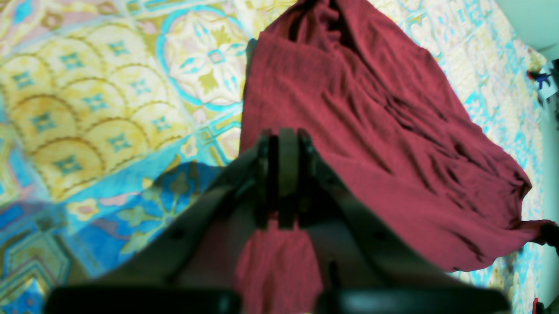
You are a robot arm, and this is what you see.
<question>How far is point (384, 83) from me, looking through this camera?
[A] 15.8 centimeters
[B] 29.5 centimeters</question>
<answer>[B]</answer>
<question>Give the depth of point (26, 299) relative to the camera.
[A] 6.9 centimeters
[B] 12.2 centimeters</question>
<answer>[B]</answer>
<question>Please tell me the depth of point (208, 103) as seen from the camera.
[A] 18.7 centimeters
[B] 8.6 centimeters</question>
<answer>[A]</answer>
<question>Compute the depth of point (334, 199) in camera coordinates.
[A] 7.6 centimeters
[B] 14.2 centimeters
[C] 49.1 centimeters
[D] 26.4 centimeters</question>
<answer>[A]</answer>
